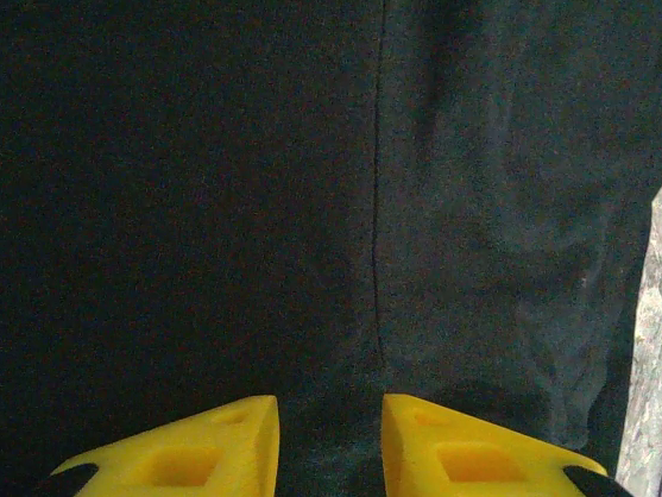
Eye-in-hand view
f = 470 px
depth to the spot at pixel (248, 445): 3in
the spot at pixel (11, 446) depth: 3in
the spot at pixel (44, 30) z-depth: 3in
measured depth of the spot at pixel (194, 112): 3in
estimated 3D distance, the spot at pixel (19, 155) to the spot at pixel (144, 390): 2in
the spot at pixel (19, 155) camera range: 3in
camera depth of the spot at pixel (144, 390): 3in
the spot at pixel (194, 112) ↔ the spot at pixel (248, 445) distance: 2in
